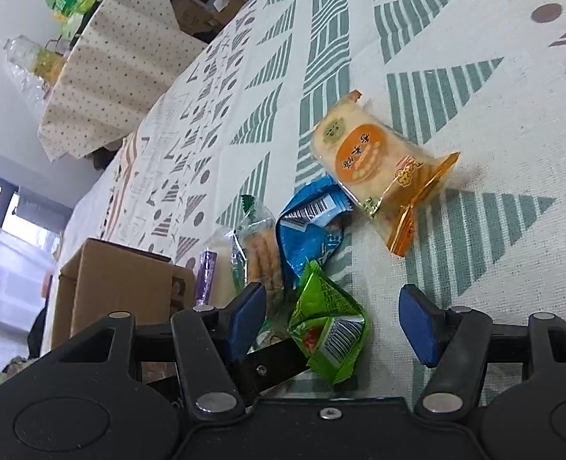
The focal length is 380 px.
* **farther of the green packet @ (x=328, y=326) and point (x=252, y=246):** point (x=252, y=246)
* **measured depth of point (x=136, y=158):** 739 mm
* **closest between point (x=42, y=166) and point (x=489, y=277):** point (x=489, y=277)
* **depth reading for point (x=257, y=5):** 493 mm
